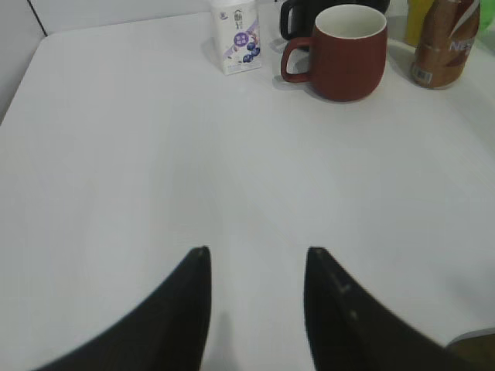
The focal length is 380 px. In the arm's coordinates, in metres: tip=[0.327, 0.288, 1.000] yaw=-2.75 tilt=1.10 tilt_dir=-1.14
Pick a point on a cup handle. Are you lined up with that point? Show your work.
Cup handle: at (302, 42)
Going straight down, the gripper lands: below the image
Gap right in the image ≈ 0.048 m
Gap up in the image ≈ 0.349 m
Image right, in the arm's axes = (cos(yaw), sin(yaw)) = (cos(-2.75), sin(-2.75)) = (-0.924, -0.382)
Image up, in the arm's axes = (-sin(yaw), cos(yaw)) = (0.382, -0.924)
Move = gap right × image right + gap up × image up = 0.048 × (-0.924, -0.382) + 0.349 × (0.382, -0.924) = (0.089, -0.341) m
New position = tip + move = (0.327, 0.288) + (0.089, -0.341) = (0.416, -0.053) m
Distance to move = √(0.089² + (-0.341)²) = 0.352 m
Lined up (within 0.02 m)? 0.352 ≥ 0.02, so no
